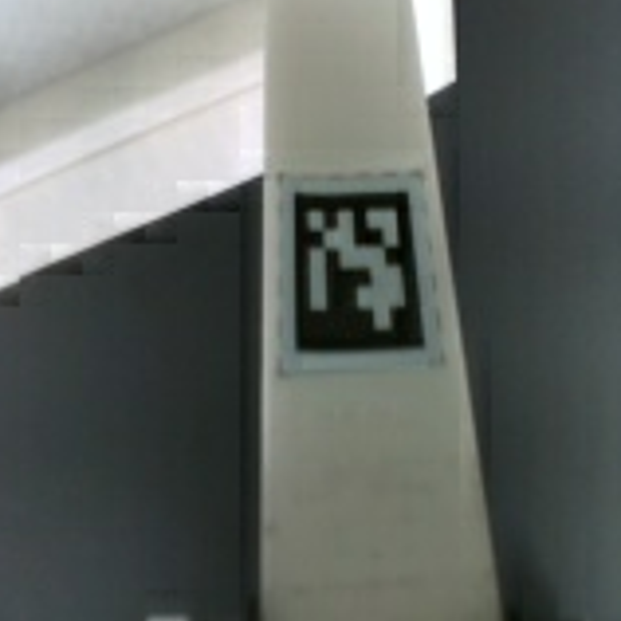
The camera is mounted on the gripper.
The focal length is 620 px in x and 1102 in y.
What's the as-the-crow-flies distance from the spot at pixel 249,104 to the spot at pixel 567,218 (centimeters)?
16.2
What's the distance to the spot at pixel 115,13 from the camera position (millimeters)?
234
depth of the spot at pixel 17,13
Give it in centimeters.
23.2
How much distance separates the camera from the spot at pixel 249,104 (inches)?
8.8
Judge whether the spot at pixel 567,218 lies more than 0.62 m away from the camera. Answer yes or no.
no
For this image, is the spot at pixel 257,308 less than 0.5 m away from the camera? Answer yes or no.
yes
